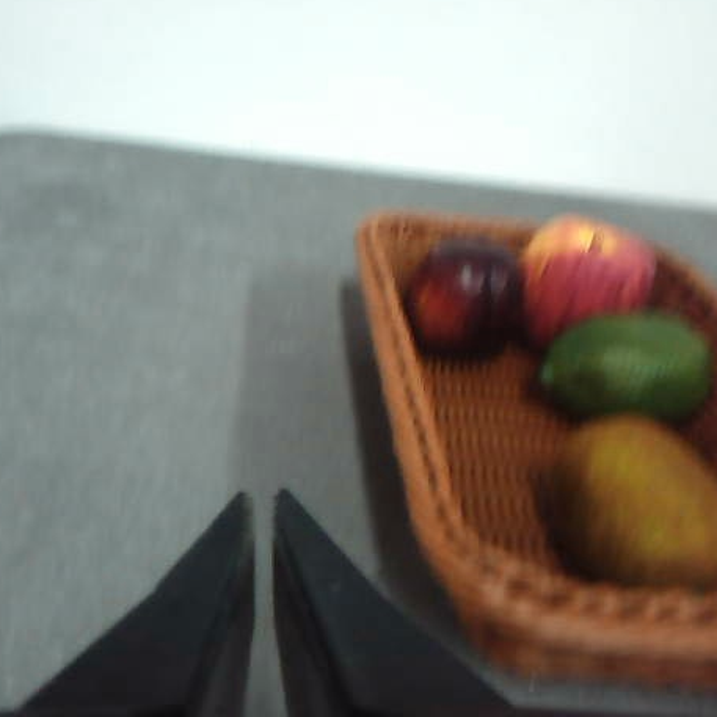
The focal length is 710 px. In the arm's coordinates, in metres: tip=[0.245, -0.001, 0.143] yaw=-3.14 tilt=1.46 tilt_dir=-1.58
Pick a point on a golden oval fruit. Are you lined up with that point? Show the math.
Golden oval fruit: at (640, 501)
Where the gripper would land if it went straight down: below the picture
Offset right in the picture ≈ 0.133 m
Offset up in the picture ≈ 0.096 m
Picture right, in the arm's axes = (cos(yaw), sin(yaw)) = (cos(-3.14), sin(-3.14)) = (-1.000, -0.002)
Picture up, in the arm's axes = (-sin(yaw), cos(yaw)) = (0.002, -1.000)
Move = offset right × picture right + offset up × picture up = 0.133 × (-1.000, -0.002) + 0.096 × (0.002, -1.000) = (-0.133, -0.096) m
Target = tip + move = (0.245, -0.001) + (-0.133, -0.096) = (0.112, -0.097) m
Distance to move = √((-0.133)² + (-0.096)²) = 0.164 m
Lined up (within 0.02 m)? 0.164 ≥ 0.02, so no
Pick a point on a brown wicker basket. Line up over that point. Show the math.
Brown wicker basket: at (463, 480)
Where the gripper would land if it went straight down: below the picture
Offset right in the picture ≈ 0.093 m
Offset up in the picture ≈ 0.150 m
Picture right, in the arm's axes = (cos(yaw), sin(yaw)) = (cos(-3.14), sin(-3.14)) = (-1.000, -0.002)
Picture up, in the arm's axes = (-sin(yaw), cos(yaw)) = (0.002, -1.000)
Move = offset right × picture right + offset up × picture up = 0.093 × (-1.000, -0.002) + 0.150 × (0.002, -1.000) = (-0.093, -0.150) m
Target = tip + move = (0.245, -0.001) + (-0.093, -0.150) = (0.152, -0.151) m
Distance to move = √((-0.093)² + (-0.150)²) = 0.176 m
Lined up before the move (within 0.02 m)? 0.176 ≥ 0.02, so no
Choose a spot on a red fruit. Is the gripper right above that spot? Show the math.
Red fruit: at (585, 276)
Where the gripper would land if it went straight down: below the picture
Offset right in the picture ≈ 0.166 m
Offset up in the picture ≈ 0.244 m
Picture right, in the arm's axes = (cos(yaw), sin(yaw)) = (cos(-3.14), sin(-3.14)) = (-1.000, -0.002)
Picture up, in the arm's axes = (-sin(yaw), cos(yaw)) = (0.002, -1.000)
Move = offset right × picture right + offset up × picture up = 0.166 × (-1.000, -0.002) + 0.244 × (0.002, -1.000) = (-0.166, -0.244) m
Target = tip + move = (0.245, -0.001) + (-0.166, -0.244) = (0.079, -0.245) m
Distance to move = √((-0.166)² + (-0.244)²) = 0.295 m
Lined up (within 0.02 m)? 0.295 ≥ 0.02, so no
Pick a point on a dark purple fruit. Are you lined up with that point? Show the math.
Dark purple fruit: at (463, 295)
Where the gripper would land if it went straight down: below the picture
Offset right in the picture ≈ 0.105 m
Offset up in the picture ≈ 0.238 m
Picture right, in the arm's axes = (cos(yaw), sin(yaw)) = (cos(-3.14), sin(-3.14)) = (-1.000, -0.002)
Picture up, in the arm's axes = (-sin(yaw), cos(yaw)) = (0.002, -1.000)
Move = offset right × picture right + offset up × picture up = 0.105 × (-1.000, -0.002) + 0.238 × (0.002, -1.000) = (-0.105, -0.238) m
Target = tip + move = (0.245, -0.001) + (-0.105, -0.238) = (0.140, -0.239) m
Distance to move = √((-0.105)² + (-0.238)²) = 0.260 m
Lined up (within 0.02 m)? 0.260 ≥ 0.02, so no
